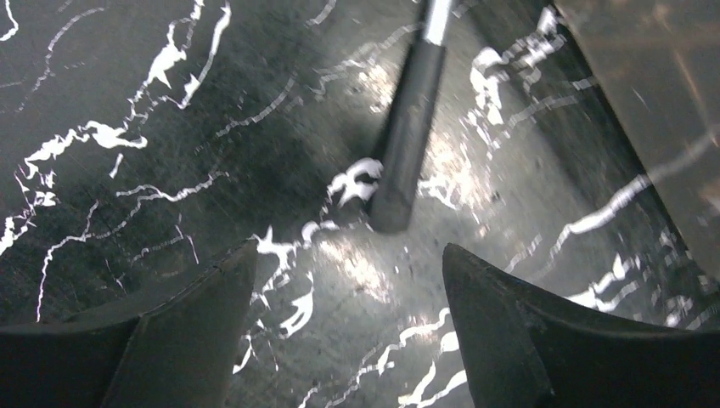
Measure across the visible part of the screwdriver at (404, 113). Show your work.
Actual size ≈ 1.9 cm
Edge pixels: (389, 110), (432, 120)
Size in pixels = √((432 - 389)² + (120 - 110)²) = 44 px
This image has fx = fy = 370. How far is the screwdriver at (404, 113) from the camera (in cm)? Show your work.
Depth = focal length × actual size / size in pixels = 370 × 1.9 / 44 = 16.0 cm
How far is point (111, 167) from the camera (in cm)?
15.3
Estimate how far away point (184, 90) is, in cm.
14.6
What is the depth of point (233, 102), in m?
0.15
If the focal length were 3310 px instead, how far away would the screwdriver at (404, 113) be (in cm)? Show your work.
Depth = focal length × actual size / size in pixels = 3310 × 1.9 / 44 = 142.9 cm
